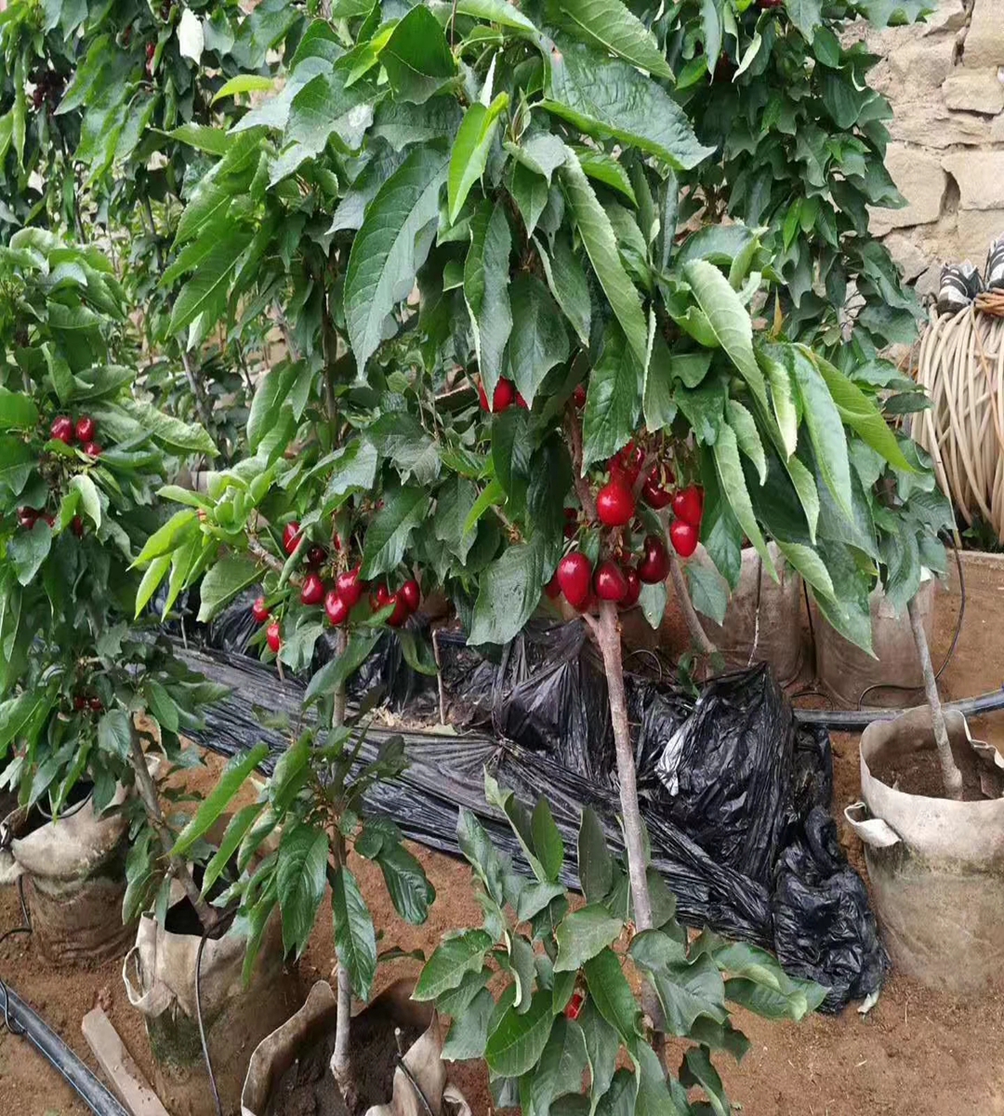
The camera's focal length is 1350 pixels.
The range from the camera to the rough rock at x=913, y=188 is 2.8 meters.
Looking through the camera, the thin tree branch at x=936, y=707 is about 1.8 meters away.
